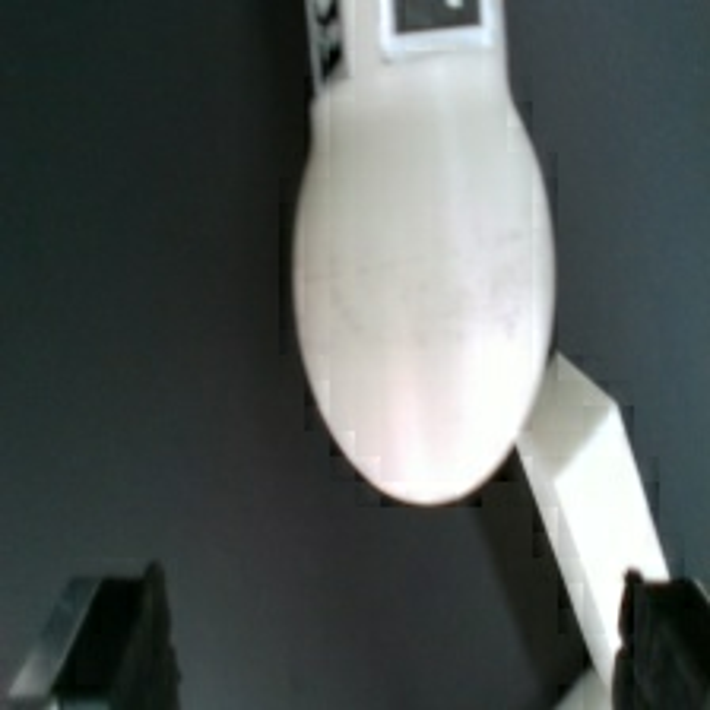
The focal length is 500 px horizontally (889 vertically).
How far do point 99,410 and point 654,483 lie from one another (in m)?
0.181

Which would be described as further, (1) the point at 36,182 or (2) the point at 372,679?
(2) the point at 372,679

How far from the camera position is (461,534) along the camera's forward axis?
0.166 metres

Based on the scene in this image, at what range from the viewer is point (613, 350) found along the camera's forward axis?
0.544ft

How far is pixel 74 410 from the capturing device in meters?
0.145

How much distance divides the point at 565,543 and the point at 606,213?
6.0cm

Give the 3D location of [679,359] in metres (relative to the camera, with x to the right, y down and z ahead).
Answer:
(0.108, 0.002, 0.170)

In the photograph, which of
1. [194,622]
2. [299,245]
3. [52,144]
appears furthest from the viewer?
[194,622]

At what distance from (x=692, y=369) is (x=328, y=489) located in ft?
0.412

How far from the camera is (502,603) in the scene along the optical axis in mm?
172

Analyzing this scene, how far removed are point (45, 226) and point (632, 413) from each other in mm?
184

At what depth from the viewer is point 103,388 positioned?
146 millimetres

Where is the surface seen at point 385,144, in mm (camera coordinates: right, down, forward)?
(5, -23, 98)

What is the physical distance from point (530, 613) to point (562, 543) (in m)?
0.026

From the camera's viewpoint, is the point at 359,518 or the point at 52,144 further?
the point at 359,518

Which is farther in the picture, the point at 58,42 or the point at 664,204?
the point at 664,204

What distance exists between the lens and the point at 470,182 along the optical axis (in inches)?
3.79

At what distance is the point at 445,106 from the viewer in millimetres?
99

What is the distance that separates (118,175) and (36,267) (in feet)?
0.089

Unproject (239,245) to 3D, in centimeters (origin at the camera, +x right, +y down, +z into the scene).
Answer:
(-3.5, -1.7, 14.6)

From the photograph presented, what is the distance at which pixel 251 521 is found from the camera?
0.512ft

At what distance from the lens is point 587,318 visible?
163 millimetres

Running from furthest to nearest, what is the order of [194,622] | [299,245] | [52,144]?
[194,622]
[52,144]
[299,245]
